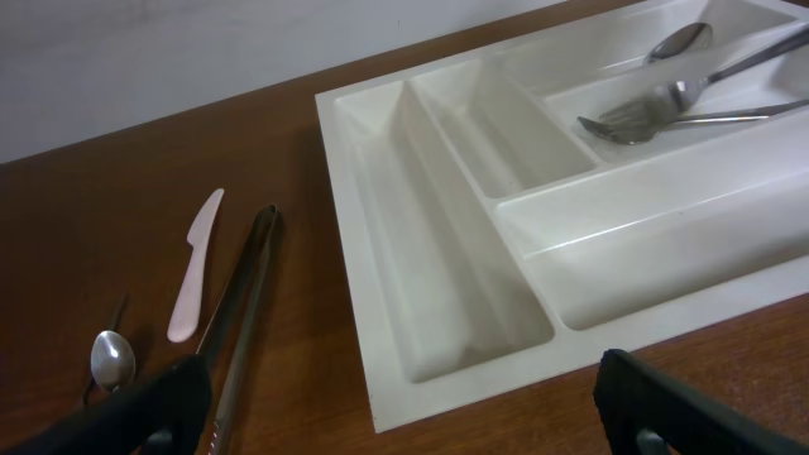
If the white plastic utensil located at column 183, row 321 slid straight away from the gripper, which way would it move across this image, right or left?
Answer:
left
If you ran np.fliplr on the photo, which side would the white plastic utensil located at column 183, row 321 appear on, right or left?
Answer:
right
Would it be wrong to deny that the spoon located at column 110, row 355 is to the left of the silver utensil located at column 627, row 134, from the camera's perspective?
Answer:
yes
With x set to the silver utensil located at column 627, row 134's center column, would img[:, :x] contain the spoon located at column 110, row 355's center?
Answer:
yes
